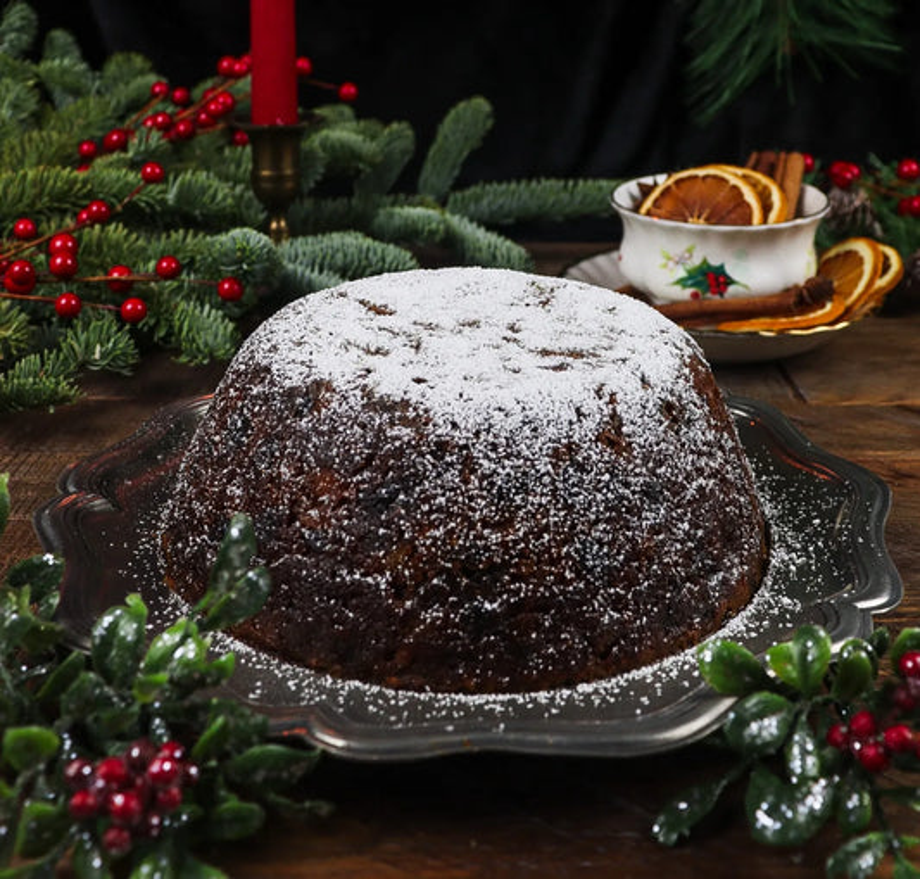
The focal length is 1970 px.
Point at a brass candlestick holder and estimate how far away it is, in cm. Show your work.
Location: (275, 171)
Edge pixels: (273, 125), (278, 242)
Size in pixels = √((278 - 273)² + (242 - 125)²) = 117 px
Actual size ≈ 5.2 cm
Depth = focal length × actual size / size in pixels = 1970 × 5.2 / 117 = 87.6 cm
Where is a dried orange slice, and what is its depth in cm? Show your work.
Location: (705, 199)
Edge pixels: (648, 196), (760, 202)
Size in pixels = √((760 - 648)² + (202 - 196)²) = 112 px
Actual size ≈ 5.0 cm
Depth = focal length × actual size / size in pixels = 1970 × 5.0 / 112 = 87.9 cm
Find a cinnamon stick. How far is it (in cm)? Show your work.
Location: (749, 304)
Edge pixels: (620, 290), (832, 294)
Size in pixels = √((832 - 620)² + (294 - 290)²) = 212 px
Actual size ≈ 9.3 cm
Depth = focal length × actual size / size in pixels = 1970 × 9.3 / 212 = 86.4 cm
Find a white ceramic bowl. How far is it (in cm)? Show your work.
Location: (715, 251)
Edge pixels: (620, 249), (815, 254)
Size in pixels = √((815 - 620)² + (254 - 249)²) = 195 px
Actual size ≈ 8.6 cm
Depth = focal length × actual size / size in pixels = 1970 × 8.6 / 195 = 86.9 cm
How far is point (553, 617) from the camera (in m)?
0.61
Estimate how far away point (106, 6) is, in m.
1.04
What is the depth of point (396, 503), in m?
0.61
